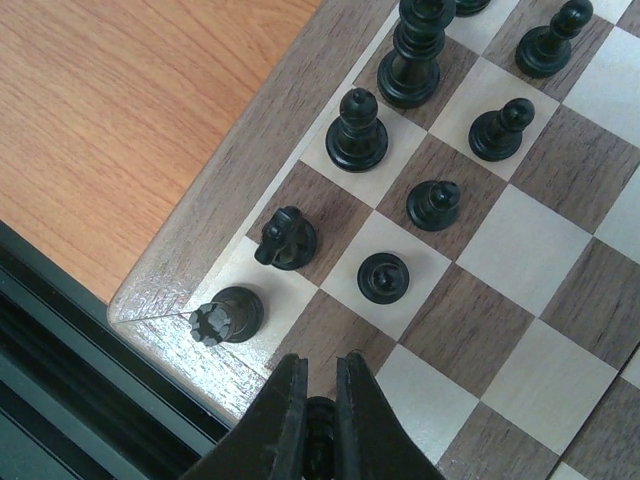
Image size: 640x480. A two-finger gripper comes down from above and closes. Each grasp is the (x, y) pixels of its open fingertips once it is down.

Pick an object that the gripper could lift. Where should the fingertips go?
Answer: [[454, 171], [535, 101]]

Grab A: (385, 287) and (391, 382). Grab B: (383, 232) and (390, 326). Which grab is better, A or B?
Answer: B

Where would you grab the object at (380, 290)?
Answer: [[331, 284], [438, 274]]

